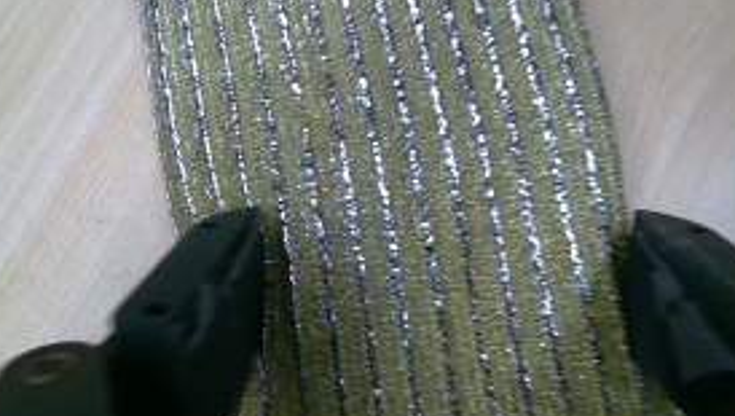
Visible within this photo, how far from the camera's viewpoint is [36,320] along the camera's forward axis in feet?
0.413

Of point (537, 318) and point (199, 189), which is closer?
point (537, 318)

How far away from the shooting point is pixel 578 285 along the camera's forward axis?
9.1cm

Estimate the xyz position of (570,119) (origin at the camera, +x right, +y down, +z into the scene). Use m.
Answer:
(0.034, -0.015, 0.095)

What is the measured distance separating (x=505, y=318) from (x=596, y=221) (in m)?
0.021

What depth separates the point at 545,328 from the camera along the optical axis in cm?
9.0

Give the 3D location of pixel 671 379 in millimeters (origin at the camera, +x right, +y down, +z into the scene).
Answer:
(40, 22, 73)

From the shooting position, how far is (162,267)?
7.9cm

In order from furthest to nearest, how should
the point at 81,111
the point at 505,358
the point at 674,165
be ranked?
the point at 81,111
the point at 674,165
the point at 505,358

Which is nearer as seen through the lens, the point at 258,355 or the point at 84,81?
the point at 258,355

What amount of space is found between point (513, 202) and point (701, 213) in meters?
0.045

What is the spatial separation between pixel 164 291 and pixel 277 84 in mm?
59

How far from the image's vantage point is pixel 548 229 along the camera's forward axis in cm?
9.3

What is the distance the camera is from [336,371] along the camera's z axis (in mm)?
94

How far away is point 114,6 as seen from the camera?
0.139m

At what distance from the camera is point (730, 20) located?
118 mm

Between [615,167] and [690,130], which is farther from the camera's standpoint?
[690,130]

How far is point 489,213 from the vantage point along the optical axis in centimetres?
9.5

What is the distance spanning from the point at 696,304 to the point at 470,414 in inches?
1.44

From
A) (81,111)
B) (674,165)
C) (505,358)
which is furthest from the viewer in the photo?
(81,111)

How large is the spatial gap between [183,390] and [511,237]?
5.4cm

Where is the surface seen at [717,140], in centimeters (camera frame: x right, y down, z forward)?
(7.0, -1.3, 11.3)

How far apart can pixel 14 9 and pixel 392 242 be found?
0.367ft
